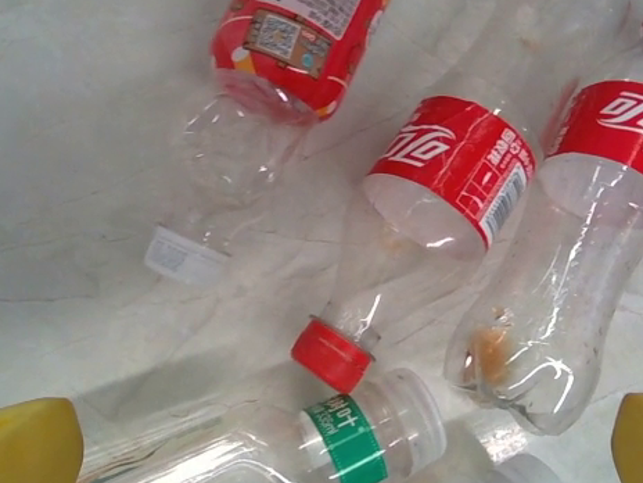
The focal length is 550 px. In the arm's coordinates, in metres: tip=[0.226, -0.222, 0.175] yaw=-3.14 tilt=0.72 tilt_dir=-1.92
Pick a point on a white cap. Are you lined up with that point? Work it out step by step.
White cap: at (187, 257)
Going straight down, the gripper lands at: (243, 371)
Error right in the picture ~ -0.026 m
Error up in the picture ~ 0.045 m
Picture right, in the arm's axes = (cos(yaw), sin(yaw)) = (cos(-3.14), sin(-3.14)) = (-1.000, -0.002)
Picture up, in the arm's axes = (-sin(yaw), cos(yaw)) = (0.002, -1.000)
Move = error right * picture right + error up * picture up = -0.026 * (-1.000, -0.002) + 0.045 * (0.002, -1.000) = (0.026, -0.045) m
Target = tip + move = (0.226, -0.222) + (0.026, -0.045) = (0.252, -0.267) m
Distance to move = sqrt(0.026**2 + (-0.045)**2) = 0.052 m
Lined up (within 0.02 m)? 0.052 >= 0.02, so no
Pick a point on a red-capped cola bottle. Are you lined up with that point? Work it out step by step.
Red-capped cola bottle: at (606, 204)
Going straight down, the gripper lands at: (243, 371)
Error right in the picture ~ 0.151 m
Error up in the picture ~ 0.071 m
Picture right, in the arm's axes = (cos(yaw), sin(yaw)) = (cos(-3.14), sin(-3.14)) = (-1.000, -0.002)
Picture up, in the arm's axes = (-sin(yaw), cos(yaw)) = (0.002, -1.000)
Move = error right * picture right + error up * picture up = 0.151 * (-1.000, -0.002) + 0.071 * (0.002, -1.000) = (-0.151, -0.071) m
Target = tip + move = (0.226, -0.222) + (-0.151, -0.071) = (0.075, -0.293) m
Distance to move = sqrt((-0.151)**2 + (-0.071)**2) = 0.167 m
Lined up (within 0.02 m)? 0.167 >= 0.02, so no
